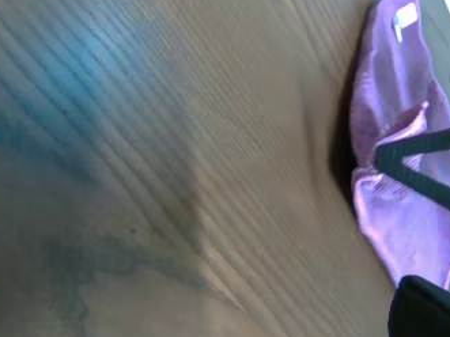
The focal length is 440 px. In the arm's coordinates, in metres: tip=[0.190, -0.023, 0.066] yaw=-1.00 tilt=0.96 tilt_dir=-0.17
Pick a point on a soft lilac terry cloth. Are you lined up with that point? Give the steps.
Soft lilac terry cloth: pixel (419, 237)
Where the gripper would land if lowered vertically: (14, 272)
Gap right in the image ≈ 0.354 m
Gap up in the image ≈ 0.011 m
Image right, in the arm's axes = (cos(yaw), sin(yaw)) = (cos(-1.00), sin(-1.00)) = (0.540, -0.841)
Image up, in the arm's axes = (-sin(yaw), cos(yaw)) = (0.841, 0.540)
Move = gap right × image right + gap up × image up = 0.354 × (0.540, -0.841) + 0.011 × (0.841, 0.540) = (0.200, -0.292) m
Target = tip + move = (0.190, -0.023) + (0.200, -0.292) = (0.390, -0.315) m
Distance to move = √(0.200² + (-0.292)²) = 0.354 m
Lined up (within 0.02 m)? 0.354 ≥ 0.02, so no
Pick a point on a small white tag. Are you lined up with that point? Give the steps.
Small white tag: pixel (408, 12)
Where the gripper would land if lowered vertically: (14, 272)
Gap right in the image ≈ 0.350 m
Gap up in the image ≈ 0.219 m
Image right, in the arm's axes = (cos(yaw), sin(yaw)) = (cos(-1.00), sin(-1.00)) = (0.540, -0.841)
Image up, in the arm's axes = (-sin(yaw), cos(yaw)) = (0.841, 0.540)
Move = gap right × image right + gap up × image up = 0.350 × (0.540, -0.841) + 0.219 × (0.841, 0.540) = (0.373, -0.176) m
Target = tip + move = (0.190, -0.023) + (0.373, -0.176) = (0.563, -0.199) m
Distance to move = √(0.373² + (-0.176)²) = 0.412 m
Lined up (within 0.02 m)? 0.412 ≥ 0.02, so no
